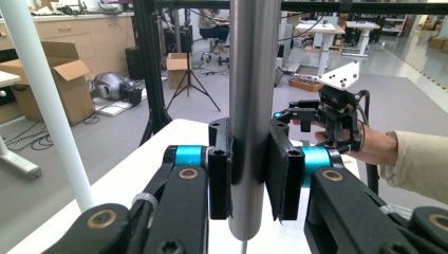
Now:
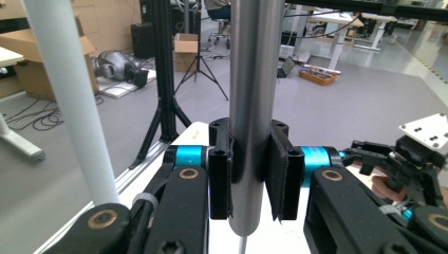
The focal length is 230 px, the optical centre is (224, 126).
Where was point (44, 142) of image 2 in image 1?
[42, 160]
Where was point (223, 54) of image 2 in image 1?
[215, 70]
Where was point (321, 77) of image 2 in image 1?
[310, 84]
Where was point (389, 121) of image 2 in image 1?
[378, 119]
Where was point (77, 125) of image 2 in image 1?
[24, 50]
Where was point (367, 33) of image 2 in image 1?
[354, 42]
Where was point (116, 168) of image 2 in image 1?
hidden
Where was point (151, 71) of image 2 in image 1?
[146, 89]
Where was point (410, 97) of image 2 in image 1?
[398, 97]
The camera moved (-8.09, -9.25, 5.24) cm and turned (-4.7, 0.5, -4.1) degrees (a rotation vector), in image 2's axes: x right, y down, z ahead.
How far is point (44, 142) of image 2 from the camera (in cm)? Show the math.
In image 1: (42, 160)
Lens distortion: small
Corrected for the turn = (42, 160) rotated by (4.7, -0.5, 4.1) degrees = (39, 128)
Disparity in y = 128 − 142 = -14 px
Pixels from centre = 128 − 126 = 2 px
Depth = (focal length × move down − pixels from centre × move ahead) / disparity = (230 × (-9.25) − 2 × 5.24) / (-14) = (-2127.5 − 10.48) / (-14) = -2137.98 / (-14) = 152.7 cm
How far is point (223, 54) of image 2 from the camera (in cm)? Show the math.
In image 1: (215, 70)
Lens distortion: small
Corrected for the turn = (215, 70) rotated by (4.7, -0.5, 4.1) degrees = (218, 49)
Disparity in x = 218 − 223 = -5 px, too small to triangulate
Depth by eye ≈ 345.9 cm
